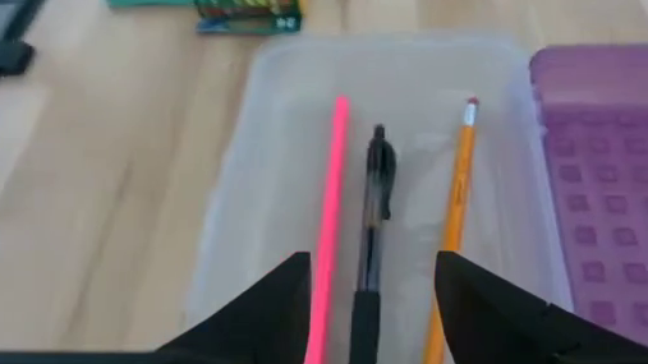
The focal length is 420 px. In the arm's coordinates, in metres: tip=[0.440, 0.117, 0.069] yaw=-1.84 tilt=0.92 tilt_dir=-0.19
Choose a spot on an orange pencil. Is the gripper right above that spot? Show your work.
Orange pencil: at (456, 207)
Going straight down, the gripper lands at: (376, 330)
Gap right in the image ≈ 0.039 m
Gap up in the image ≈ 0.057 m
Image right, in the arm's axes = (cos(yaw), sin(yaw)) = (cos(-1.84), sin(-1.84)) = (-0.266, -0.964)
Image up, in the arm's axes = (-sin(yaw), cos(yaw)) = (0.964, -0.266)
Move = gap right · image right + gap up · image up = 0.039 · (-0.266, -0.964) + 0.057 · (0.964, -0.266) = (0.045, -0.053) m
Target = tip + move = (0.440, 0.117) + (0.045, -0.053) = (0.485, 0.064) m
Distance to move = √(0.045² + (-0.053)²) = 0.070 m
Lined up (within 0.02 m)? 0.070 ≥ 0.02, so no
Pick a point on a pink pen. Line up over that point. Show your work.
Pink pen: at (330, 220)
Going straight down, the gripper lands at: (376, 330)
Gap right in the image ≈ -0.019 m
Gap up in the image ≈ 0.052 m
Image right, in the arm's axes = (cos(yaw), sin(yaw)) = (cos(-1.84), sin(-1.84)) = (-0.266, -0.964)
Image up, in the arm's axes = (-sin(yaw), cos(yaw)) = (0.964, -0.266)
Move = gap right · image right + gap up · image up = -0.019 · (-0.266, -0.964) + 0.052 · (0.964, -0.266) = (0.055, 0.004) m
Target = tip + move = (0.440, 0.117) + (0.055, 0.004) = (0.495, 0.121) m
Distance to move = √(0.055² + 0.004²) = 0.055 m
Lined up before the move (within 0.02 m)? 0.055 ≥ 0.02, so no
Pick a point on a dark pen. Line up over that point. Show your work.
Dark pen: at (372, 231)
Going straight down, the gripper lands at: (376, 330)
Gap right in the image ≈ 0.000 m
Gap up in the image ≈ 0.045 m
Image right, in the arm's axes = (cos(yaw), sin(yaw)) = (cos(-1.84), sin(-1.84)) = (-0.266, -0.964)
Image up, in the arm's axes = (-sin(yaw), cos(yaw)) = (0.964, -0.266)
Move = gap right · image right + gap up · image up = 0.000 · (-0.266, -0.964) + 0.045 · (0.964, -0.266) = (0.043, -0.012) m
Target = tip + move = (0.440, 0.117) + (0.043, -0.012) = (0.483, 0.105) m
Distance to move = √(0.043² + (-0.012)²) = 0.045 m
Lined up before the move (within 0.02 m)? 0.045 ≥ 0.02, so no
